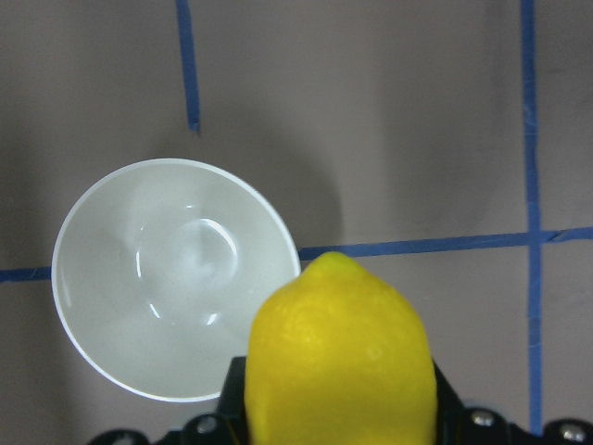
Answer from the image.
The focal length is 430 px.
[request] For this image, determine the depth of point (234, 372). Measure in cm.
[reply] 14.1 cm
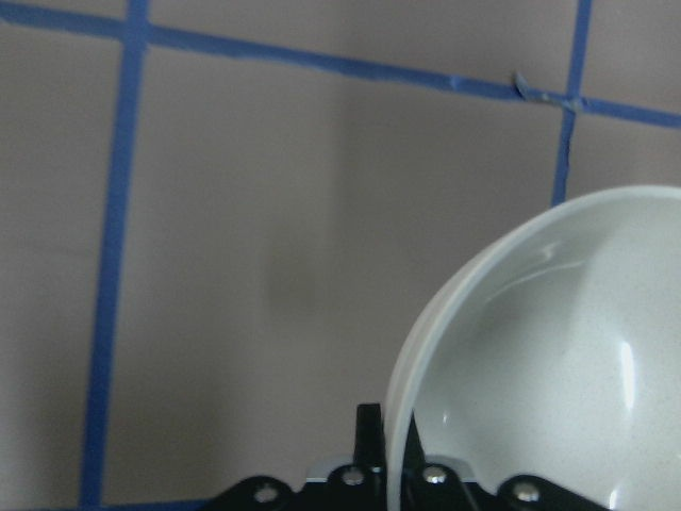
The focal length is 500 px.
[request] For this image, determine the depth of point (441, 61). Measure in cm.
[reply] 28.3 cm
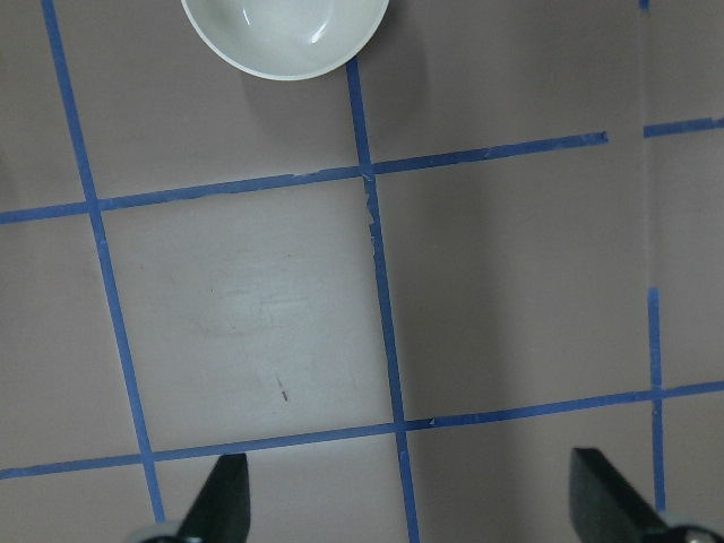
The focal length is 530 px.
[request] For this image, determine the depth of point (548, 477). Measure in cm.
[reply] 51.4 cm
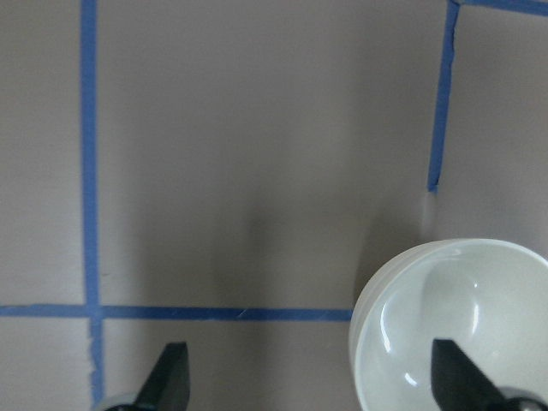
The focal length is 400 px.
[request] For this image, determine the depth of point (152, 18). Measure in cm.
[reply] 24.2 cm
